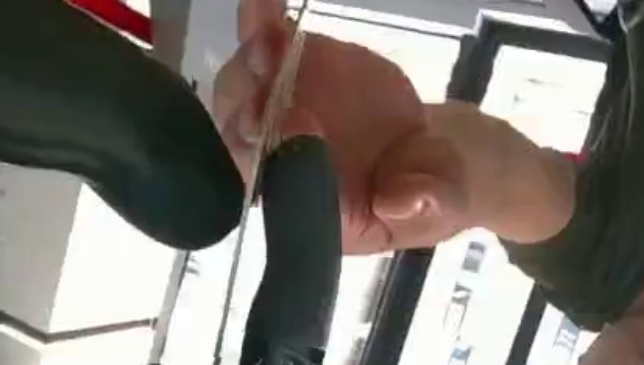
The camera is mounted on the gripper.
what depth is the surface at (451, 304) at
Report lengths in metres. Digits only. 3.485
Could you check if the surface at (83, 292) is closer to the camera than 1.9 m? no
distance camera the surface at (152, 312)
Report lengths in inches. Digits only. 149.8
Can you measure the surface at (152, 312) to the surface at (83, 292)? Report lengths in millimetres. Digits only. 662
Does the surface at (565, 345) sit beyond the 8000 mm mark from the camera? no
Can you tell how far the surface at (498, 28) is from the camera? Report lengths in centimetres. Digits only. 346.9
